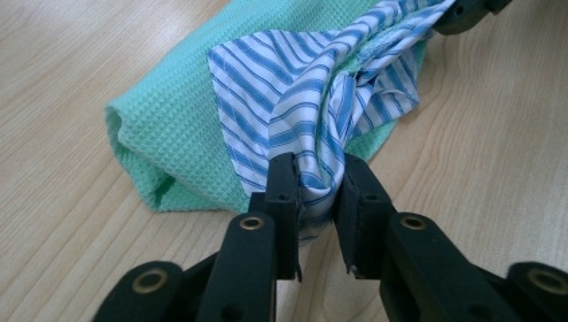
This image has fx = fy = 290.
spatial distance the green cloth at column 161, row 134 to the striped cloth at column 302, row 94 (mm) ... 50
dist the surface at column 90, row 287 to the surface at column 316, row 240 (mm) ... 100
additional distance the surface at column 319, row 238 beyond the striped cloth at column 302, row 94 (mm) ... 25
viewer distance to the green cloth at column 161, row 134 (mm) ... 100
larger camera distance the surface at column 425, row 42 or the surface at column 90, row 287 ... surface at column 425, row 42
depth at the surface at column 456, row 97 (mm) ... 150
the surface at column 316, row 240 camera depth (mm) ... 125
